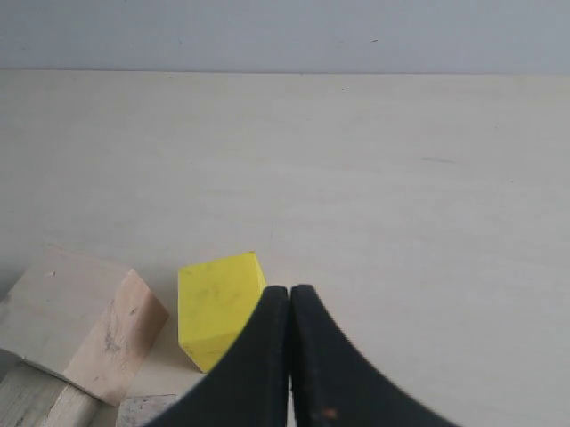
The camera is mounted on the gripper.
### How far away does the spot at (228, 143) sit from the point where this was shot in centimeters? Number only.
50.3

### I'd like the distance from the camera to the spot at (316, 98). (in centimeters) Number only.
53.1

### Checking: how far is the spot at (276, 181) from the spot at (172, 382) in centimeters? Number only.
21.0

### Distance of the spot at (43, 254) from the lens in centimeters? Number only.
33.5

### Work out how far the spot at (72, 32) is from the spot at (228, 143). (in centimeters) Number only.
29.9

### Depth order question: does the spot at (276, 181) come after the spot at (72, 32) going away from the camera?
nope

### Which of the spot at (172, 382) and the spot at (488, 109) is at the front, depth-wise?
spot at (172, 382)

